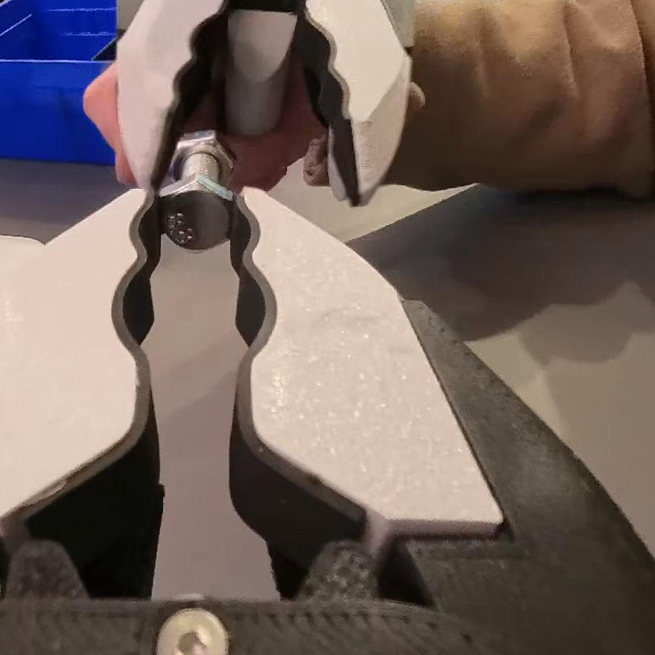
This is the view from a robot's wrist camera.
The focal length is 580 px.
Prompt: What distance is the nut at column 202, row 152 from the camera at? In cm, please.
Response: The depth is 14.4 centimetres.

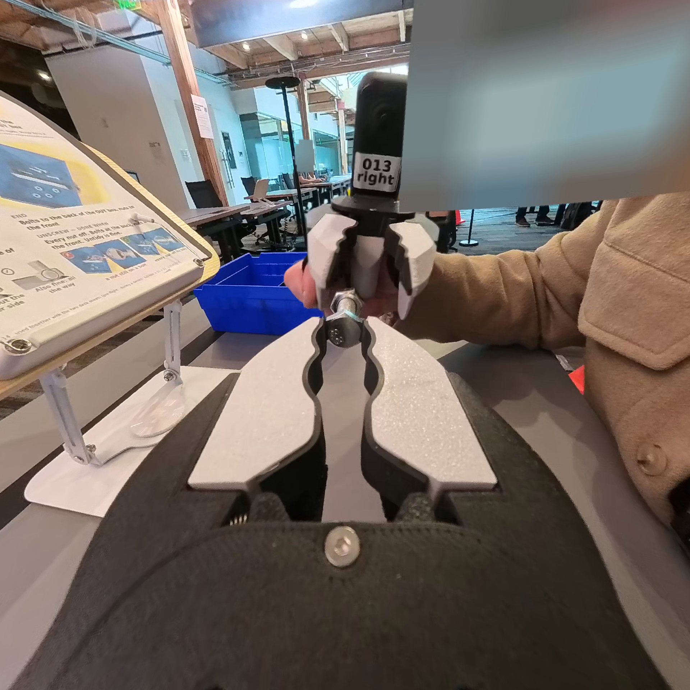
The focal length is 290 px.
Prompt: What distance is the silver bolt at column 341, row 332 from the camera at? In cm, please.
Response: The depth is 13.3 centimetres.

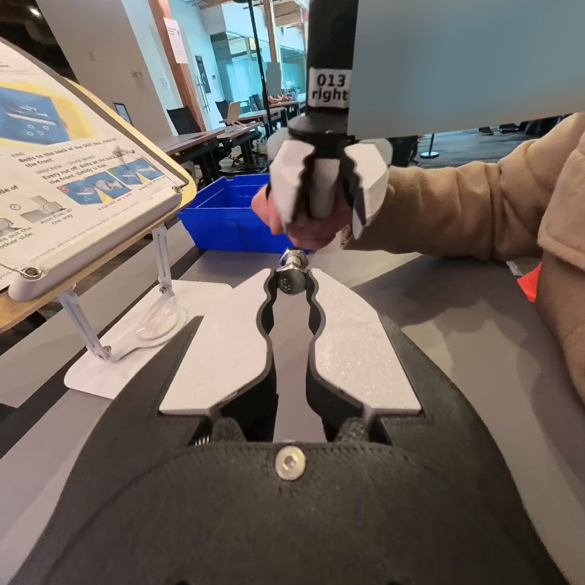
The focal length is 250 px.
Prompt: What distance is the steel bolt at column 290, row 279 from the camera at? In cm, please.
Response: The depth is 13.2 centimetres.

